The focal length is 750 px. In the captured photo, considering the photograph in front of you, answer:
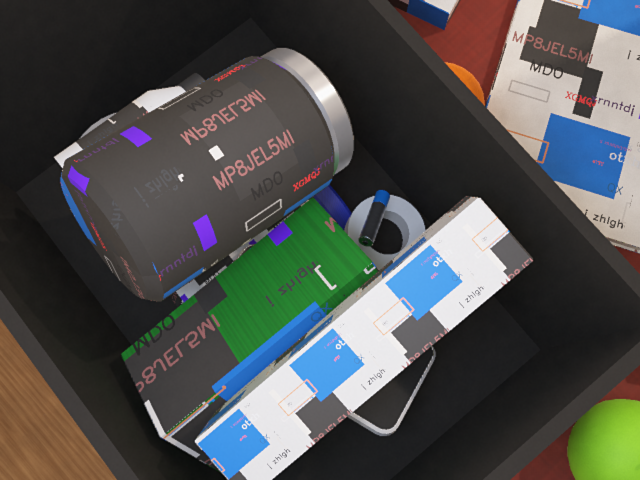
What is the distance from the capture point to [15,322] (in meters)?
0.37

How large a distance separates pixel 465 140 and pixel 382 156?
0.553ft

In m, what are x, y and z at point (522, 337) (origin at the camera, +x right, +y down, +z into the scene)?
(0.157, 0.076, 0.583)

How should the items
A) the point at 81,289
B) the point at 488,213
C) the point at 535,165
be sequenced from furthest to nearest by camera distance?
the point at 81,289 → the point at 535,165 → the point at 488,213

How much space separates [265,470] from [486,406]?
21.5 cm

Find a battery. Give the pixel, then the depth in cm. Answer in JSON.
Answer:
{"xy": [374, 218], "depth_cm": 50.8}

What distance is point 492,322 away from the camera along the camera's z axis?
1.920 ft

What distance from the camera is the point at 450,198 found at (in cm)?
51.6

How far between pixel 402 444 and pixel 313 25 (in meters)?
0.31

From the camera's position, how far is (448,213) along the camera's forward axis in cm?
39.5

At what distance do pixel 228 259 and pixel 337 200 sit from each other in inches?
3.49

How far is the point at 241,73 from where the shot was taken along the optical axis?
39.3 centimetres

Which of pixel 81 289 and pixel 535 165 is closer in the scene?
pixel 535 165

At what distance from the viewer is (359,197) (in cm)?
60.7

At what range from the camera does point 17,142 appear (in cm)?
55.5

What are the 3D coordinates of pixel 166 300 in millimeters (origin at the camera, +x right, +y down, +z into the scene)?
(-121, 48, 592)

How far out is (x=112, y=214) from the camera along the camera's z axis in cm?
34.5

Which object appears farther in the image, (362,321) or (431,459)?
(431,459)
